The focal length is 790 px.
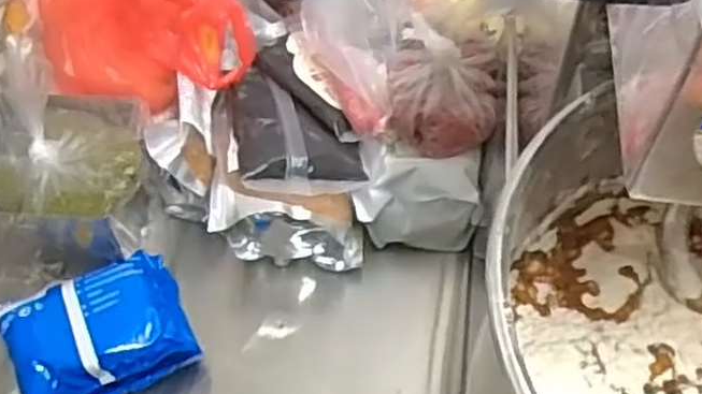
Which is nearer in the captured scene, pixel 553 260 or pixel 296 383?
pixel 553 260

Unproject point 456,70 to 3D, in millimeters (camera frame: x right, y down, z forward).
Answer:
(93, -112, 700)

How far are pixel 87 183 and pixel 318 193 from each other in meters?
0.18

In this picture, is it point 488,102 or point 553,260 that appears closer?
point 553,260

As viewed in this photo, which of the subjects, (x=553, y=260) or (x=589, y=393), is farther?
(x=553, y=260)

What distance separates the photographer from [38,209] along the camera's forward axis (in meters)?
0.62

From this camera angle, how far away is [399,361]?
65.0 cm

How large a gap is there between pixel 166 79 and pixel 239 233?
0.536 ft

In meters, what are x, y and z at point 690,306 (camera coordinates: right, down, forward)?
(0.189, 0.061, 0.447)

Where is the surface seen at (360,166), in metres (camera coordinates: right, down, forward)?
(0.008, -0.026, 0.689)

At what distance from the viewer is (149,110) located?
2.321 feet

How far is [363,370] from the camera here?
647 millimetres

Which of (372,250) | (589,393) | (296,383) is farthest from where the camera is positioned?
(372,250)

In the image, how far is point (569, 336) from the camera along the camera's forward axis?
0.44 metres

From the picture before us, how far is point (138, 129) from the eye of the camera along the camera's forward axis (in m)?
0.66

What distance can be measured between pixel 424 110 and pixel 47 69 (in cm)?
30.8

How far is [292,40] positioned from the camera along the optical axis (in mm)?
747

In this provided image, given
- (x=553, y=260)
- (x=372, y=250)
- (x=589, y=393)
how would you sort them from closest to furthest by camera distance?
(x=589, y=393), (x=553, y=260), (x=372, y=250)

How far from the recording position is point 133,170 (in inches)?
24.69

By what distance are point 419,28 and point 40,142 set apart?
0.34m

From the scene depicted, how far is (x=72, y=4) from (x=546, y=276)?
0.48 metres

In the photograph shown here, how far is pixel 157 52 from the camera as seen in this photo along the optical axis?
678 mm

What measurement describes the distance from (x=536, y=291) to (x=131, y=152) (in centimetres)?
34.3
